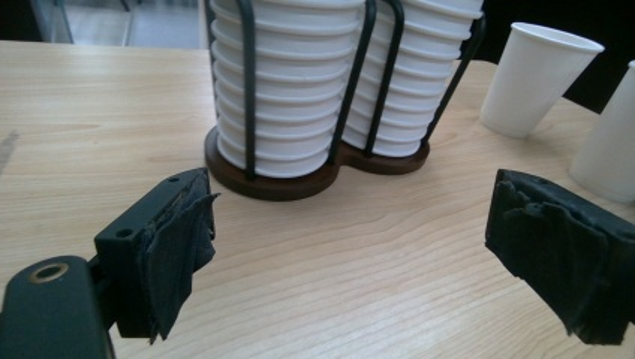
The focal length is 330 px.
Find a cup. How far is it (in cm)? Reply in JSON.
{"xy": [547, 56], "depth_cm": 32.2}
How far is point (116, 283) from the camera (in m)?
0.065
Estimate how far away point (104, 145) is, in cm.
24.4
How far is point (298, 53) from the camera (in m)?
0.171
